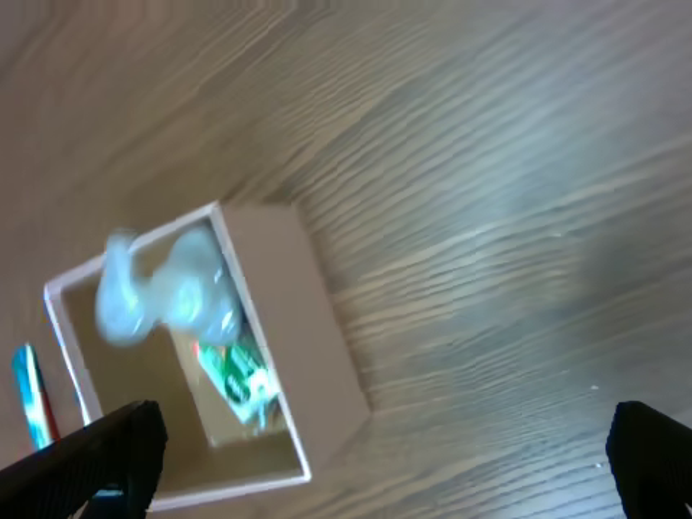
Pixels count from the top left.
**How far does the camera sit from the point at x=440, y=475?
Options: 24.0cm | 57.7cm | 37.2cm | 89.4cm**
37.2cm

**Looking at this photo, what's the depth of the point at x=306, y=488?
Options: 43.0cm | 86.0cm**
43.0cm

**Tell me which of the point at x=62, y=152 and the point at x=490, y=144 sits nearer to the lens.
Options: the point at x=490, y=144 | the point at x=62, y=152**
the point at x=490, y=144

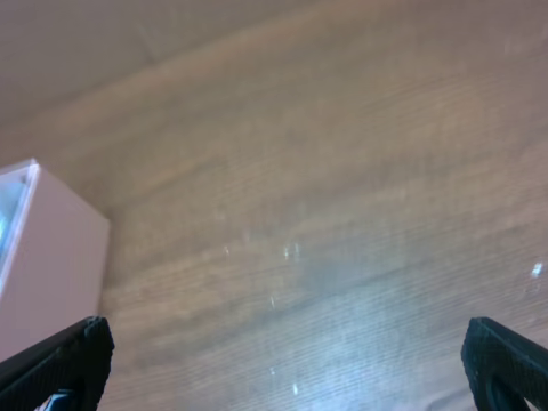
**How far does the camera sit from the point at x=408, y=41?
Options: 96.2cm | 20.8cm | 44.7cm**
44.7cm

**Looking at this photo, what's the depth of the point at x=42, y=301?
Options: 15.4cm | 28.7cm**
28.7cm

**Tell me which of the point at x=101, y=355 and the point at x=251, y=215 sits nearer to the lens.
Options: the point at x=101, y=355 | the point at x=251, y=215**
the point at x=101, y=355

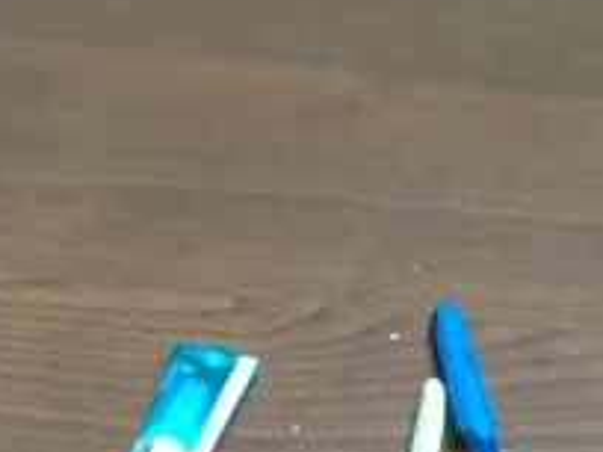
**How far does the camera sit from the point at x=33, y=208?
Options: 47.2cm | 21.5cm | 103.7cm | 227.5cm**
47.2cm

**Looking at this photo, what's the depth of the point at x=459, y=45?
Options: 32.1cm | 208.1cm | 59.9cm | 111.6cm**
59.9cm

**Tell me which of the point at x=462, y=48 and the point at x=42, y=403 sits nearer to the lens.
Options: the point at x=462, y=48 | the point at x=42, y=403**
the point at x=42, y=403

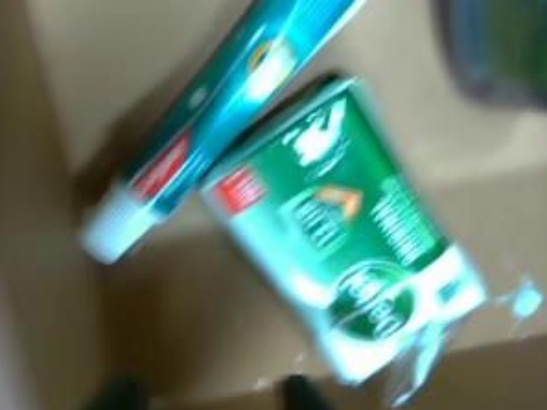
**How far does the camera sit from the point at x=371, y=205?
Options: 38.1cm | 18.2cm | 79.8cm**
18.2cm

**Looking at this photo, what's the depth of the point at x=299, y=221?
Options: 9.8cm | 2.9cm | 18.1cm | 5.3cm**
18.1cm

